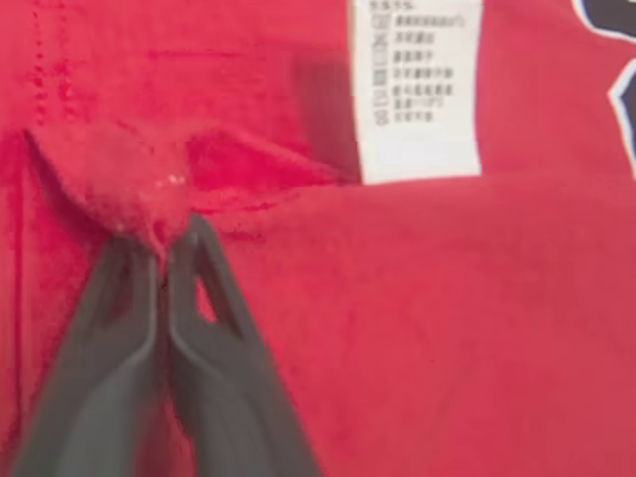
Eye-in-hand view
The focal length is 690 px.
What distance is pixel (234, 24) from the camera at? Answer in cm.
The depth is 12.8 cm.
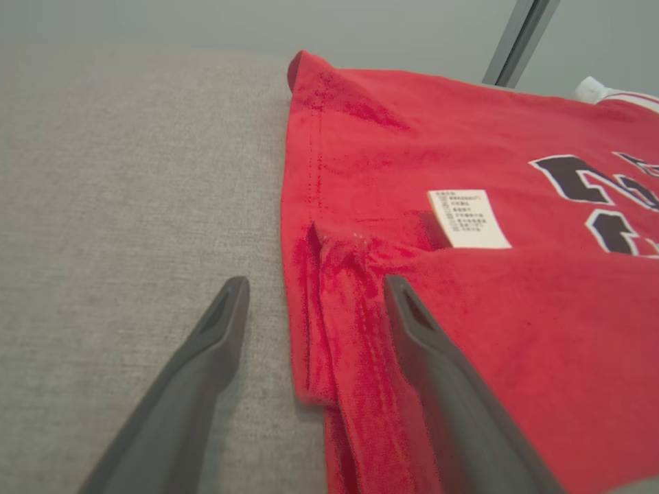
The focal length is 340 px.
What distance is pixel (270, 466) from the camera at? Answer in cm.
The depth is 8.8 cm.
